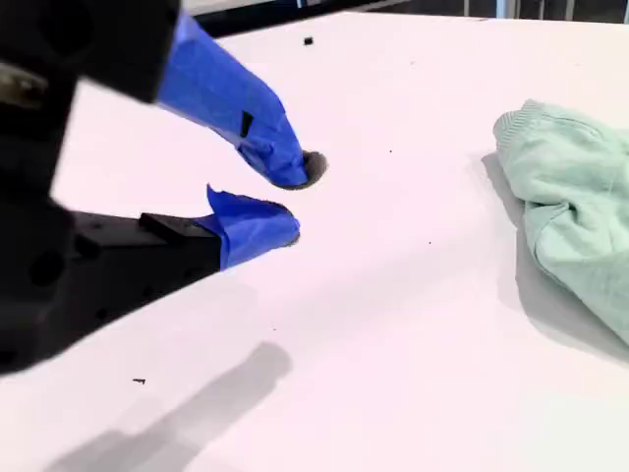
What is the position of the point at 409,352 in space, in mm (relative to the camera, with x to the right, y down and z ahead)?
(24, 45, 139)

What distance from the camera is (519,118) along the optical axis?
0.712ft

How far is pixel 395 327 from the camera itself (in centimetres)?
15.0

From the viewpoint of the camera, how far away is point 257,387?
136mm

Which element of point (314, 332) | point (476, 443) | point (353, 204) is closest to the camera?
point (476, 443)

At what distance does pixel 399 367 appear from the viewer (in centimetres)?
13.5

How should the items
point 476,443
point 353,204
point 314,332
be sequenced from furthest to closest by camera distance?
point 353,204 > point 314,332 > point 476,443

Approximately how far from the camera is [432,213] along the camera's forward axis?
21.5 centimetres

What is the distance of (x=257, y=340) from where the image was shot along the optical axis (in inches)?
6.06

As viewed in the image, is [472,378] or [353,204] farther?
[353,204]

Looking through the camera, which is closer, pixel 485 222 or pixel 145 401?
pixel 145 401

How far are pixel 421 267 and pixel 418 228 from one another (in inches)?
1.30

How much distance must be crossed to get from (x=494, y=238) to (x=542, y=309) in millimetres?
48

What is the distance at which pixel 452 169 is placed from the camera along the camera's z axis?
0.259 m

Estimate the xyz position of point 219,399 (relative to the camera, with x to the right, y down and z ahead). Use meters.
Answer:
(-0.036, 0.059, 0.134)

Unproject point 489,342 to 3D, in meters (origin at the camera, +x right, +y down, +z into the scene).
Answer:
(0.050, 0.041, 0.138)

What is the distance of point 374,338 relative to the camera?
0.481ft

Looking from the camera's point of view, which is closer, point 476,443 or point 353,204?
point 476,443

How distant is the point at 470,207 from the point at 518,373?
0.106m

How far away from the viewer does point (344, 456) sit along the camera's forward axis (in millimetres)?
112

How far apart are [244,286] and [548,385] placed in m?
0.119

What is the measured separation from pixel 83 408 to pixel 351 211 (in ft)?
0.481

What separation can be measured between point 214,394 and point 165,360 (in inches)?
1.11
